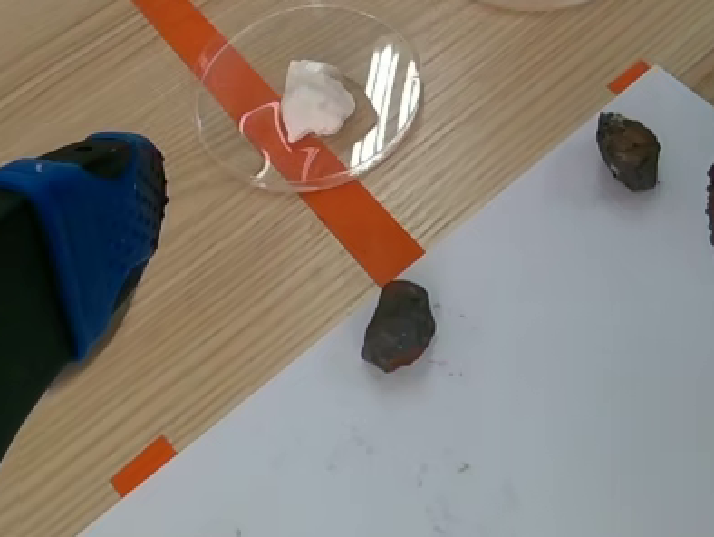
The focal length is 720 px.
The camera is 23 cm above the table.
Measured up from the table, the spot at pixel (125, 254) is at 13 cm.
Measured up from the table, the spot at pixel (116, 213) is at 14 cm.
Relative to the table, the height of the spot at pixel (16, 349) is 15 cm.
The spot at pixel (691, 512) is 0 cm above the table.
